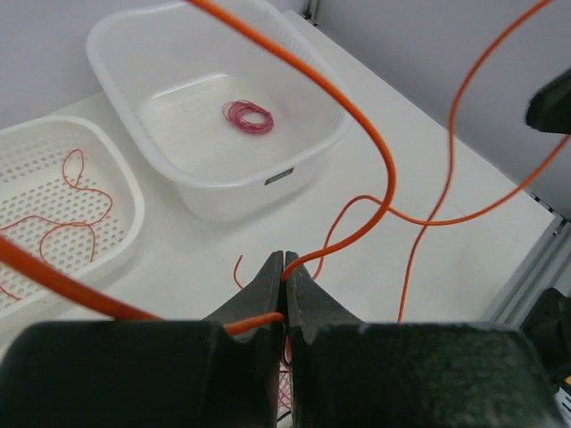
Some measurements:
I wonder if pixel column 550, row 247 is further away from the camera than pixel column 306, row 282. -> yes
i need the depth for pixel column 95, row 224
Use mm. -> It's 491 millimeters away.
From this vantage point, how far off is pixel column 239, row 37, in mm? -> Around 597 millimeters.
Where along the depth axis is pixel column 344, row 181, counting from the camera, in mm? -> I'd estimate 593 millimeters.
